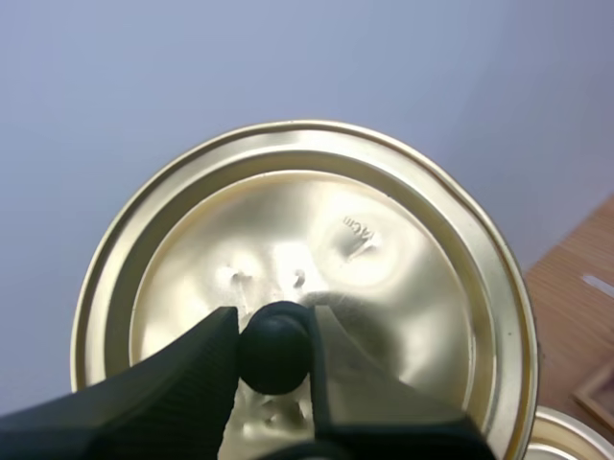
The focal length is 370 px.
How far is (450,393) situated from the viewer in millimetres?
136

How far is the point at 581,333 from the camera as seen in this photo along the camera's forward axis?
0.415 metres

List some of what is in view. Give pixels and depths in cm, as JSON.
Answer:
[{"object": "round black knob", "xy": [274, 347], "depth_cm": 11.8}, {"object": "lid", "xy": [307, 240], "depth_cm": 15.0}]

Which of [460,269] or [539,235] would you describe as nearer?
[460,269]

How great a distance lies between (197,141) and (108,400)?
0.721ft

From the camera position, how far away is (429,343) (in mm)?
139

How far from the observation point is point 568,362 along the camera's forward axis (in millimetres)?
402

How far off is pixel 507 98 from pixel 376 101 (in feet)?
0.545

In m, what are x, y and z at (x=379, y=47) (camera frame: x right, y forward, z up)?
(0.051, 0.289, 0.141)

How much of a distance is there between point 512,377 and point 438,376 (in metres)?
0.025

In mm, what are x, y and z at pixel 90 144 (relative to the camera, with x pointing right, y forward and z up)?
(-139, 230, 52)

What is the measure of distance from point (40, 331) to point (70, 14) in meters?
0.216

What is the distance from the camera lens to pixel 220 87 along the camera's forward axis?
250mm

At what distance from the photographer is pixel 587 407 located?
1.191ft

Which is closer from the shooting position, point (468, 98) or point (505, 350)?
point (505, 350)

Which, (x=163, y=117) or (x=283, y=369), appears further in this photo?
(x=163, y=117)

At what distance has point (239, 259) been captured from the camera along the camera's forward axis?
5.98 inches

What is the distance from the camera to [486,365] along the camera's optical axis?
5.21 inches
